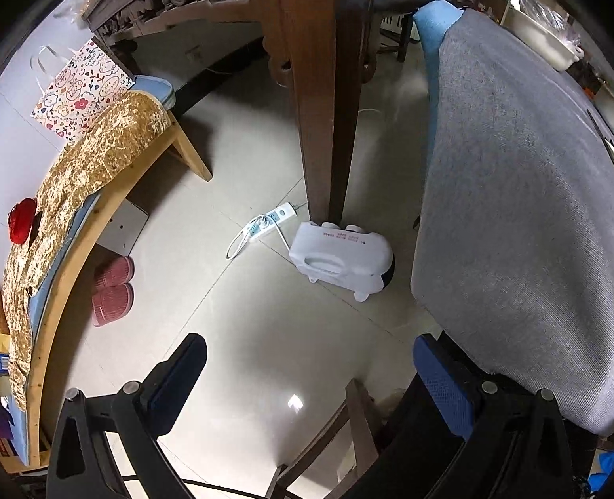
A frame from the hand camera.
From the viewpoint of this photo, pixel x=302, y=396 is 59.5cm away.
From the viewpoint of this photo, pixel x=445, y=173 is 17.5cm away.
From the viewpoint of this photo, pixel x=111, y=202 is 47.2cm away.
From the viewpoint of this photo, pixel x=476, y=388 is 5.9cm away.
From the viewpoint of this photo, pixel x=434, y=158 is 18.3cm away.
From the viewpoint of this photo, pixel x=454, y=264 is 17.3cm away.
